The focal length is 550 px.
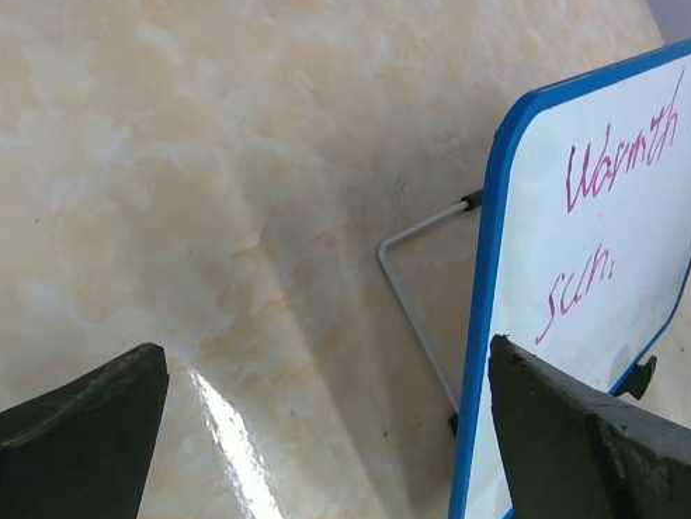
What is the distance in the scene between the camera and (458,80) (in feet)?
1.314

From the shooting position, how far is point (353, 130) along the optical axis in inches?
12.66

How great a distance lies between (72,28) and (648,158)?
26.1 centimetres

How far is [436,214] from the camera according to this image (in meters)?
0.342

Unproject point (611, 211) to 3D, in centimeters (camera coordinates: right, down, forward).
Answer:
(11.3, -2.0, 23.8)

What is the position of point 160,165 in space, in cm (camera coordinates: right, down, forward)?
(-8.3, -4.2, 24.4)

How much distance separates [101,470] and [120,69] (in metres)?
0.198

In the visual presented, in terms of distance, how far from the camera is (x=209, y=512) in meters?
0.211

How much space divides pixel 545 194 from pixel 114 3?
0.211 metres

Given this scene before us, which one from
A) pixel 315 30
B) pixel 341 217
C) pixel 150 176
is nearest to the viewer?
pixel 150 176

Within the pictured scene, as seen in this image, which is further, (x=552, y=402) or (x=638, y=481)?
(x=552, y=402)

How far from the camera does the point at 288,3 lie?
12.68 inches

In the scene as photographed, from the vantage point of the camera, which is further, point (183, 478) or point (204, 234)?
point (204, 234)

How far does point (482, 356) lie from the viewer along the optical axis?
0.608 ft

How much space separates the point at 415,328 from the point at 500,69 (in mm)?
245

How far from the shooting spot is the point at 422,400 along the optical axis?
0.292 meters

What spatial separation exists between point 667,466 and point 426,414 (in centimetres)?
22.9

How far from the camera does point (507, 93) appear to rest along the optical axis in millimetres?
435

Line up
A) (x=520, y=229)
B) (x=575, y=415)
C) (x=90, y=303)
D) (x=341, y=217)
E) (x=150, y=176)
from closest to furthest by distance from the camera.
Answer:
(x=575, y=415) → (x=520, y=229) → (x=90, y=303) → (x=150, y=176) → (x=341, y=217)

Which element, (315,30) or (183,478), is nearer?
(183,478)

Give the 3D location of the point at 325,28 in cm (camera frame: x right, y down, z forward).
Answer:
(-1.3, -13.8, 33.4)

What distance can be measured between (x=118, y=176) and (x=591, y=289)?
21.4cm

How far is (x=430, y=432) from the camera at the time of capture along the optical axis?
0.947ft
